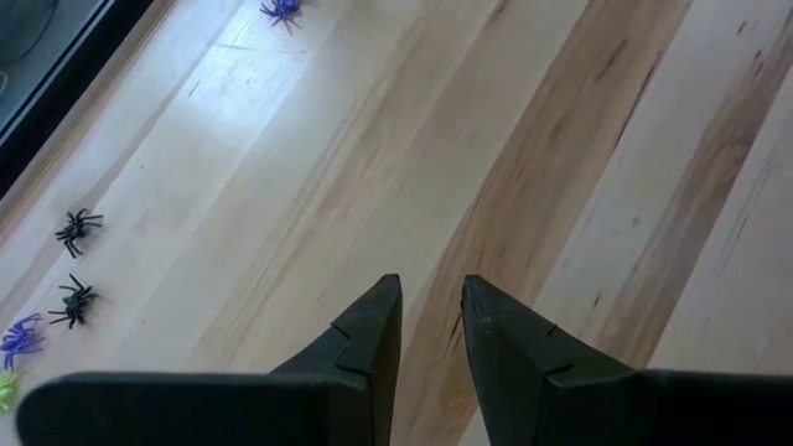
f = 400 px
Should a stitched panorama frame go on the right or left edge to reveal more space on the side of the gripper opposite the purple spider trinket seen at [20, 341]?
right
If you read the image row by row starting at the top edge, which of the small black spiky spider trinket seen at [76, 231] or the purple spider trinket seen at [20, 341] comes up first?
the small black spiky spider trinket
